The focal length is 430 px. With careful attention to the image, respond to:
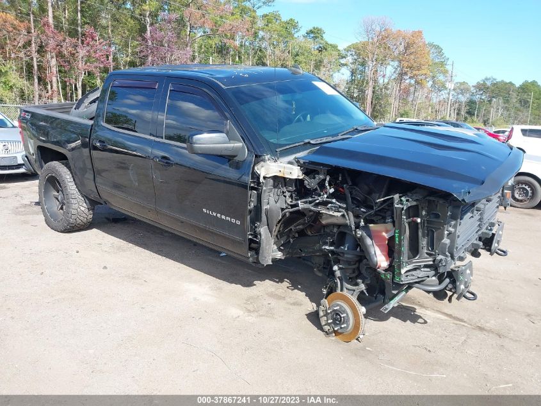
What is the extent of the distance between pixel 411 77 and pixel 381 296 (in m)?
59.6

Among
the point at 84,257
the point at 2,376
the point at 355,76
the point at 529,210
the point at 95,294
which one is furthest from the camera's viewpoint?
the point at 355,76

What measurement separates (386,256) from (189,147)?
5.47 feet

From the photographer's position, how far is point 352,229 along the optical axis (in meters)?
3.23

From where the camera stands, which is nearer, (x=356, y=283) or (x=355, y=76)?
(x=356, y=283)

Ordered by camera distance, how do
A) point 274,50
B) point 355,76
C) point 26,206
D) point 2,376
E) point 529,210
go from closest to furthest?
point 2,376 → point 26,206 → point 529,210 → point 274,50 → point 355,76

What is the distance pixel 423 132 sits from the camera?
12.9 feet

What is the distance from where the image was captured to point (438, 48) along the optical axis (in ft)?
253

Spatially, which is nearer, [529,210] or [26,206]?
[26,206]

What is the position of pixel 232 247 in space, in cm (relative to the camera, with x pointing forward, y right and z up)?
(375, -33, -39)

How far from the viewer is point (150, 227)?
6102mm

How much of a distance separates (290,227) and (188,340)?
47.5 inches

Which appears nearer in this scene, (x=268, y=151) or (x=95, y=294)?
(x=268, y=151)

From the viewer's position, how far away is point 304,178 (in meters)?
3.33

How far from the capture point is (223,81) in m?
3.85

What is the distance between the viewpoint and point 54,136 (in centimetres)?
541

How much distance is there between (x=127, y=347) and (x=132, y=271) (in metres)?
1.47

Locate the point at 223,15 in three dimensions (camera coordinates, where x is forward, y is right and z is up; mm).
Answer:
(33781, -3635, 14591)

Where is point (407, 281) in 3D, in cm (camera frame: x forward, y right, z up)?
(309, 97, -55)

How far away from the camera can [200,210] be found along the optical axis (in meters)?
3.87

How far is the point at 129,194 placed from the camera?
4.57m

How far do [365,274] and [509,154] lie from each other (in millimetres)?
1591

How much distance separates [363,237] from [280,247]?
0.85m
